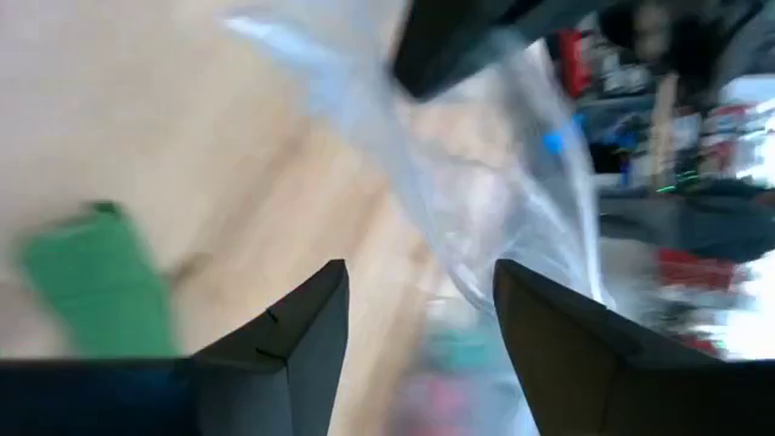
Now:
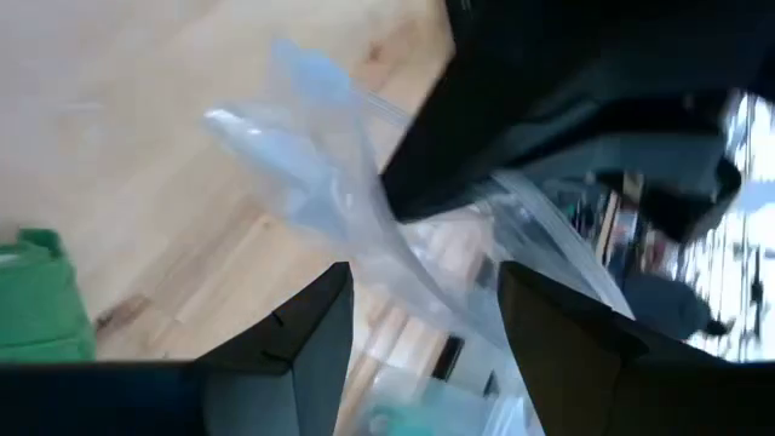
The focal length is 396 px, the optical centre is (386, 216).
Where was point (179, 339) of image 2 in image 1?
[241, 286]
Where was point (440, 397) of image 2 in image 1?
[493, 317]
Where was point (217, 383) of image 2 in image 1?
on the gripper
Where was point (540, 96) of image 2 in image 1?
moved
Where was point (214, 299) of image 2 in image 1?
[264, 248]
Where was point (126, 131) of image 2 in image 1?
[154, 105]
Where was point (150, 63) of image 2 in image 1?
[160, 39]
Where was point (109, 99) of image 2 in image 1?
[133, 79]
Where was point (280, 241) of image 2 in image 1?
[313, 190]
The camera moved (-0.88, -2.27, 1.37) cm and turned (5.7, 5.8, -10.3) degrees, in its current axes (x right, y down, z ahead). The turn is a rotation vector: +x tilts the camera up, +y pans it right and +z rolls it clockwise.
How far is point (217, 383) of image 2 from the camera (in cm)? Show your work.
Match in image 1: it moves with the camera, so can't triangulate
Estimated depth ≈ 4.0 cm
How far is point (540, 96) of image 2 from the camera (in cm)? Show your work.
Match in image 1: it moved, so can't triangulate
Estimated depth ≈ 8.1 cm
